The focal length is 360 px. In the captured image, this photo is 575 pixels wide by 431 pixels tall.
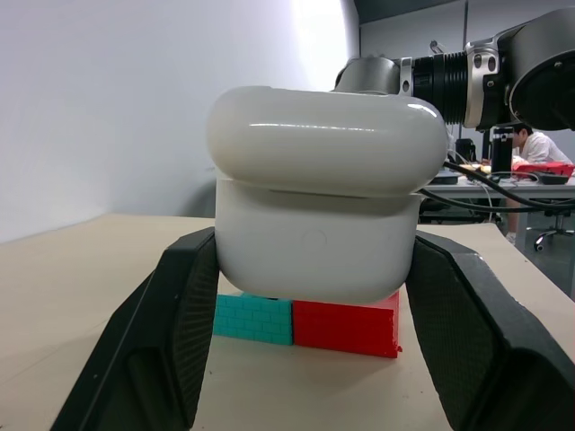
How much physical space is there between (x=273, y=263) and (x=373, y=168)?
33 millimetres

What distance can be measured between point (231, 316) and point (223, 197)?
21.3cm

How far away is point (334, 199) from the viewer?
3.14 inches

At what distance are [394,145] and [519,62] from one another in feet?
0.792

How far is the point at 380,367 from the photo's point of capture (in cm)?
24.7

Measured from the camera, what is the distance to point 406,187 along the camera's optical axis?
0.073 m

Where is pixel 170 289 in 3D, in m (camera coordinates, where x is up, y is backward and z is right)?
(-0.014, -0.067, -0.022)

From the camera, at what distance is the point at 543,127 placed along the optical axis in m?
0.251

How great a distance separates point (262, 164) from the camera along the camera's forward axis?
7.3 centimetres

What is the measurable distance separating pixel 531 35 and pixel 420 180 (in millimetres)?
251

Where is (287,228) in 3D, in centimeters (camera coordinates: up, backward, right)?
(-0.3, -8.3, 0.1)

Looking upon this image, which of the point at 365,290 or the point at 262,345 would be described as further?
the point at 262,345

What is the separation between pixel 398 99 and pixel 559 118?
246 millimetres

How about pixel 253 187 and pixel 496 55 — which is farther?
pixel 496 55

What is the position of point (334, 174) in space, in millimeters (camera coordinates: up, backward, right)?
(8, -72, 10)

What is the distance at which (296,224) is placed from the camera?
0.082 meters

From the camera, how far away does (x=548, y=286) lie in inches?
14.43

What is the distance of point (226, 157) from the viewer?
7.5 cm

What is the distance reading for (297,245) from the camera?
0.084 meters

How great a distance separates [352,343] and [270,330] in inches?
2.49
